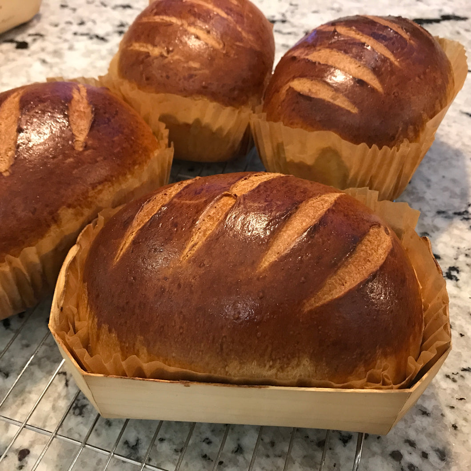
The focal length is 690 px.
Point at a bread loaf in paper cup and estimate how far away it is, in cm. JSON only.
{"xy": [253, 288], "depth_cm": 29.6}
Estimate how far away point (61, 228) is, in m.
0.353
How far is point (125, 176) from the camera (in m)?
0.376
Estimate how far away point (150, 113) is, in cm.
42.2
